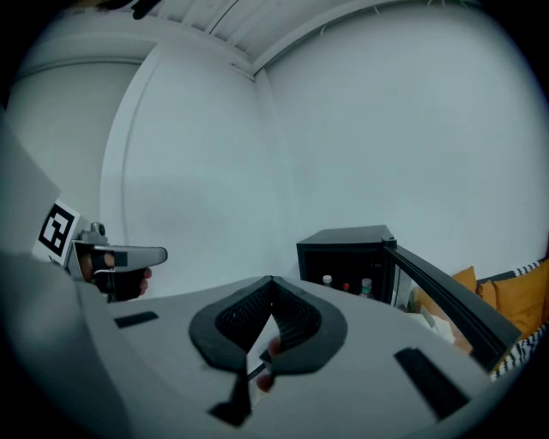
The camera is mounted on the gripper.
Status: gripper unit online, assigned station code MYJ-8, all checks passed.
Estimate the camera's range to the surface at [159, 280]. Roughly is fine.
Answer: 407 millimeters
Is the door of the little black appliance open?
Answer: Yes, its door is standing open.
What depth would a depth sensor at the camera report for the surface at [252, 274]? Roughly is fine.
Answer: 774 millimeters
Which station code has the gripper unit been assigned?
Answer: The gripper unit has been assigned station code MYJ-8.
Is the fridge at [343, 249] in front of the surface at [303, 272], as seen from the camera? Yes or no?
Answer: Yes
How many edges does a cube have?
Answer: Twelve edges
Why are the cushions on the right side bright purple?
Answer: The cushions on the right aren't purple; they're a mustard orange.
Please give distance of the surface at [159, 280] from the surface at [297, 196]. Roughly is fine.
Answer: 924 millimeters
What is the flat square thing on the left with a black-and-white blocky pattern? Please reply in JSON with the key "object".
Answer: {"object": "fiducial marker"}
